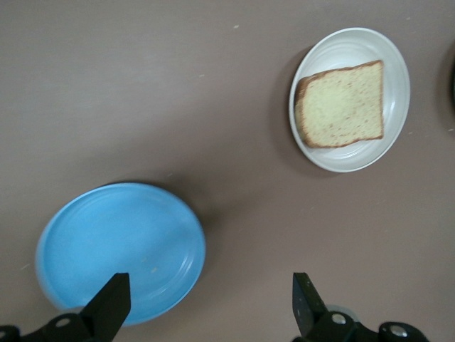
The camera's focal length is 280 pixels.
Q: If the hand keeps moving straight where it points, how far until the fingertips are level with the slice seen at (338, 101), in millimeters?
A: It's 238 mm.
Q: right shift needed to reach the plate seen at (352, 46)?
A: Yes
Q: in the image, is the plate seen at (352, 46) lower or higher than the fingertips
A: The plate seen at (352, 46) is higher in the image.
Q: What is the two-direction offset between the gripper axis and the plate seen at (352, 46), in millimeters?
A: Move the gripper 183 mm right and 221 mm up.
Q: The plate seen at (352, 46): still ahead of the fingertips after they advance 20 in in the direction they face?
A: No
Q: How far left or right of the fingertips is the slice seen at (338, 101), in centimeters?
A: 16.4 cm right, approximately.
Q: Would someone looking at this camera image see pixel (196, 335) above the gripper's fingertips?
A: No.
